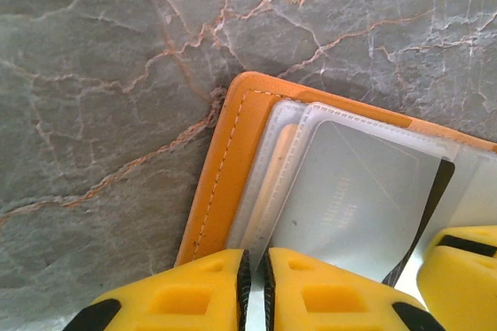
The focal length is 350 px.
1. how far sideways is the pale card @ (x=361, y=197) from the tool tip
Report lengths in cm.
Probably 3.2 centimeters right.
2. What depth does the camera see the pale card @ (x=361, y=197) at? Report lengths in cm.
It's about 10.5 centimeters away.
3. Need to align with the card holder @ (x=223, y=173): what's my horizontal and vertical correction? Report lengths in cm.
Correction is 0.8 centimeters left and 2.6 centimeters up.
